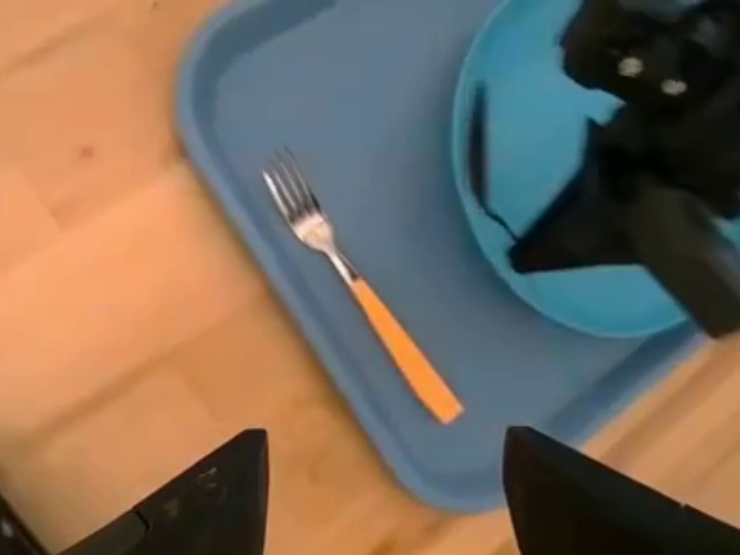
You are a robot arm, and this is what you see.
Give me the range from the camera to the fork seen at 402,345. (Unit: millimeters) Return JSON.
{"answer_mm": 397}

Check whether the fork seen at 402,345 lies right of the TCP. Return JSON.
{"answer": true}

